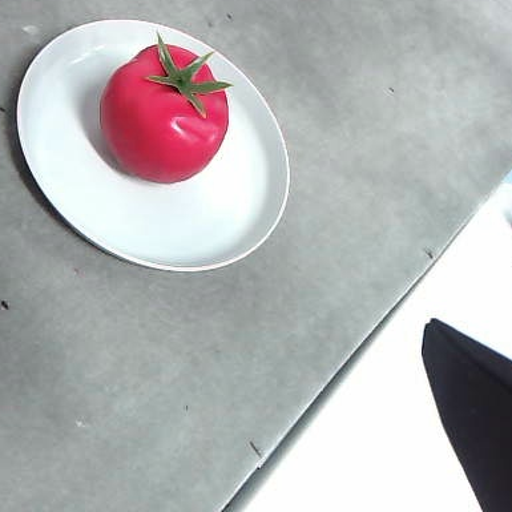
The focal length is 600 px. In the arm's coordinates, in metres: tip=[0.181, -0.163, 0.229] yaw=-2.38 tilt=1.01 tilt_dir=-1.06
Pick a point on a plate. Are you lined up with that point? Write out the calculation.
Plate: at (201, 222)
Spot straight below the gripper: (38, 493)
Gap right in the picture ~ 0.078 m
Gap up in the picture ~ 0.160 m
Picture right, in the arm's axes = (cos(yaw), sin(yaw)) = (cos(-2.38), sin(-2.38)) = (-0.724, -0.690)
Picture up, in the arm's axes = (-sin(yaw), cos(yaw)) = (0.690, -0.724)
Move = gap right * picture right + gap up * picture up = 0.078 * (-0.724, -0.690) + 0.160 * (0.690, -0.724) = (0.054, -0.170) m
Target = tip + move = (0.181, -0.163) + (0.054, -0.170) = (0.235, -0.333) m
Length of the move = sqrt(0.054**2 + (-0.170)**2) = 0.178 m
Lined up (within 0.02 m)? 0.178 >= 0.02, so no
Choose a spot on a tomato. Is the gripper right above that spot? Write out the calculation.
Tomato: at (162, 103)
Spot straight below the gripper: (38, 493)
Gap right in the picture ~ 0.029 m
Gap up in the picture ~ 0.192 m
Picture right, in the arm's axes = (cos(yaw), sin(yaw)) = (cos(-2.38), sin(-2.38)) = (-0.724, -0.690)
Picture up, in the arm's axes = (-sin(yaw), cos(yaw)) = (0.690, -0.724)
Move = gap right * picture right + gap up * picture up = 0.029 * (-0.724, -0.690) + 0.192 * (0.690, -0.724) = (0.111, -0.159) m
Target = tip + move = (0.181, -0.163) + (0.111, -0.159) = (0.292, -0.322) m
Length of the move = sqrt(0.111**2 + (-0.159)**2) = 0.194 m
Lined up (within 0.02 m)? 0.194 >= 0.02, so no
